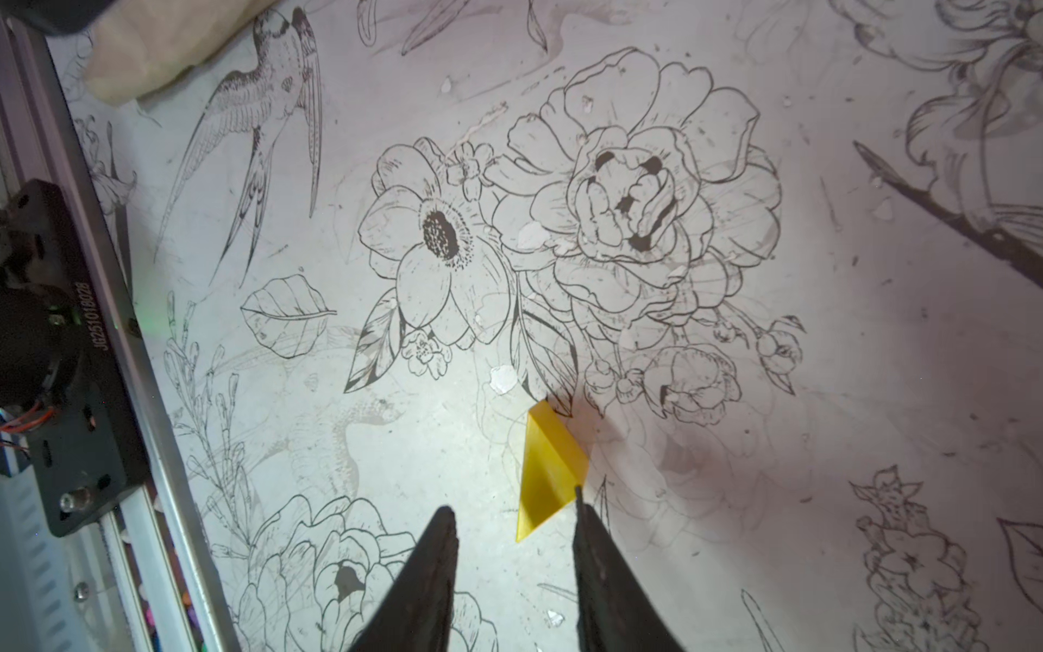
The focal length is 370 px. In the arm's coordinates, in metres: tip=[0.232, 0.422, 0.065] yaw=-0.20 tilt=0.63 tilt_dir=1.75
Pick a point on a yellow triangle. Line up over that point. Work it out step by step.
Yellow triangle: at (550, 472)
Going straight down, the gripper lands at: (534, 497)
Gap right in the image ≈ 0.005 m
Gap up in the image ≈ 0.008 m
Image right, in the arm's axes = (cos(yaw), sin(yaw)) = (cos(-0.20), sin(-0.20)) = (0.980, -0.199)
Image up, in the arm's axes = (-sin(yaw), cos(yaw)) = (0.199, 0.980)
Move = gap right × image right + gap up × image up = 0.005 × (0.980, -0.199) + 0.008 × (0.199, 0.980) = (0.006, 0.007) m
Target = tip + move = (0.232, 0.422) + (0.006, 0.007) = (0.238, 0.429) m
Distance to move = √(0.006² + 0.007²) = 0.009 m
Lined up already (within 0.02 m)? 0.009 < 0.02, so yes
